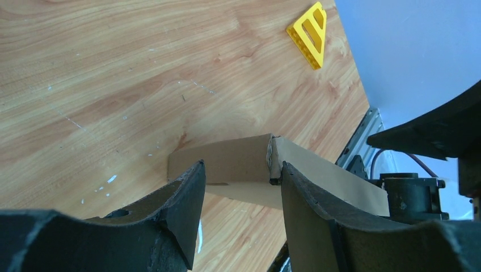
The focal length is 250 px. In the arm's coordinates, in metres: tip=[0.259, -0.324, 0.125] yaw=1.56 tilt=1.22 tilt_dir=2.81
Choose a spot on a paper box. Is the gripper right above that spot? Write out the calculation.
Paper box: at (243, 161)
Going straight down, the gripper lands at: (162, 174)
Gap right in the image ≈ 0.019 m
Gap up in the image ≈ 0.006 m
Image right, in the arm's axes = (cos(yaw), sin(yaw)) = (cos(1.56), sin(1.56)) = (0.011, 1.000)
Image up, in the arm's axes = (-sin(yaw), cos(yaw)) = (-1.000, 0.011)
Move = gap right * image right + gap up * image up = 0.019 * (0.011, 1.000) + 0.006 * (-1.000, 0.011) = (-0.006, 0.019) m
Target = tip + move = (0.259, -0.324) + (-0.006, 0.019) = (0.253, -0.305) m
Length of the move = sqrt((-0.006)^2 + 0.019^2) = 0.01992 m
Lined up (within 0.02 m)? 0.01992 < 0.02, so yes
